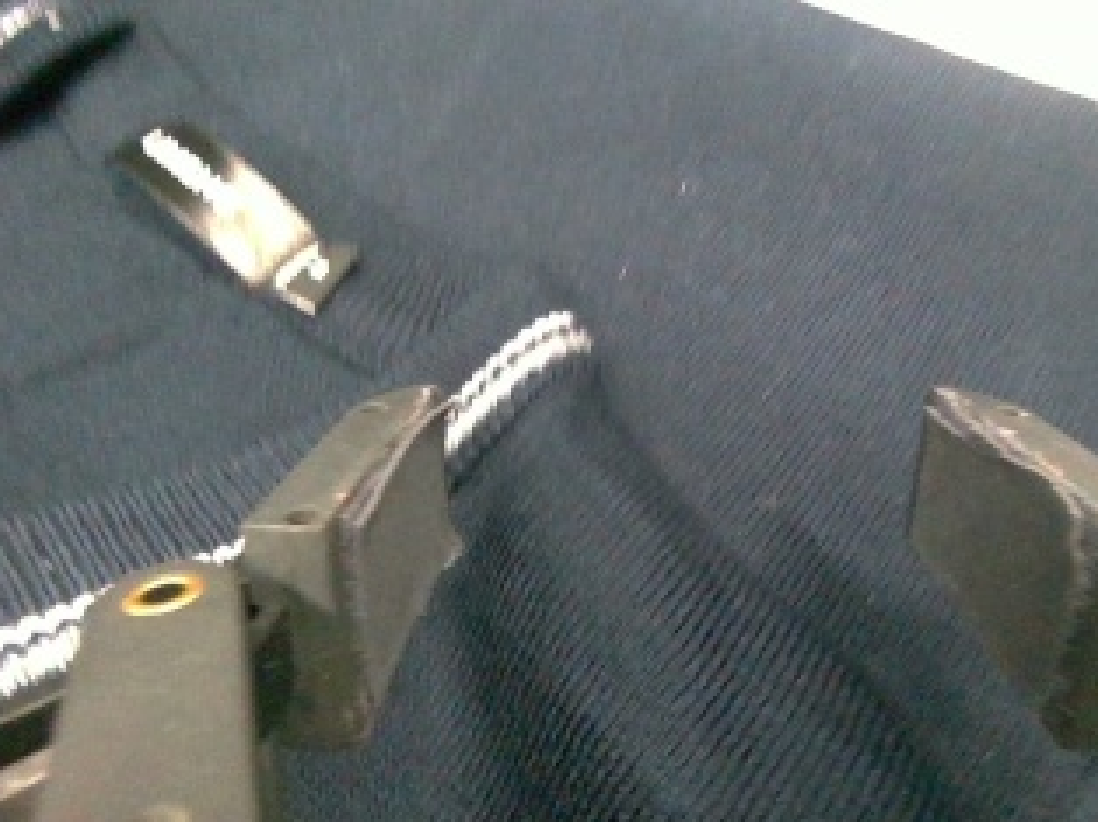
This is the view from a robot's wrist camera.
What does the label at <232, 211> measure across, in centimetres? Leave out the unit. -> 1.7
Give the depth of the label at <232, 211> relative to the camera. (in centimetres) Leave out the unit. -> 14.3
